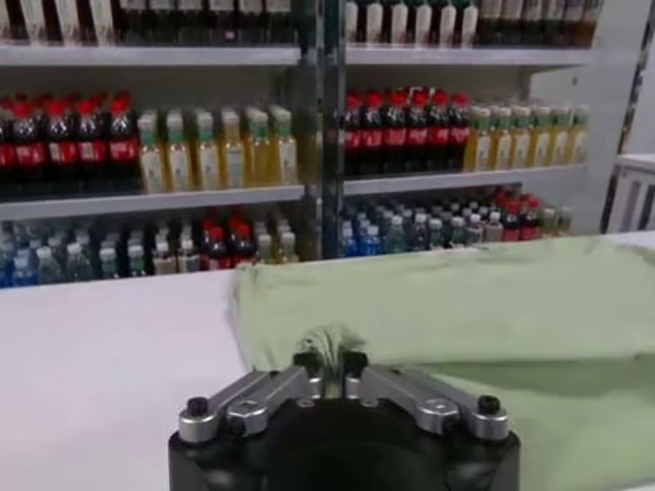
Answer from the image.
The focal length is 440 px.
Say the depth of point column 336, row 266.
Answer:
0.532 meters
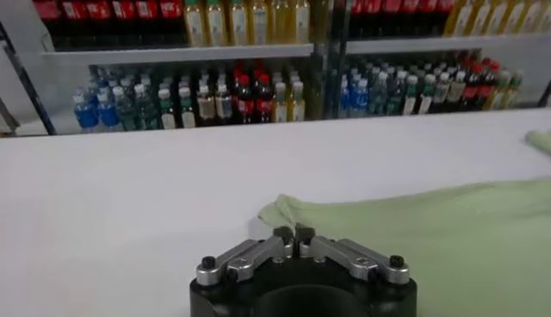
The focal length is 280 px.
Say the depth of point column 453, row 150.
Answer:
0.334 meters
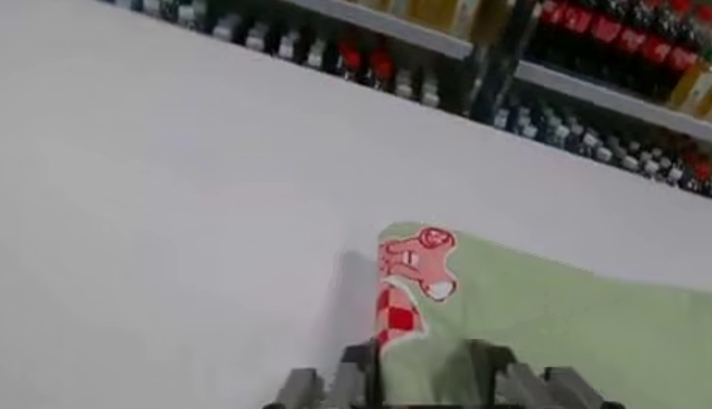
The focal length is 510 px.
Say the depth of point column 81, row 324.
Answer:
0.214 meters
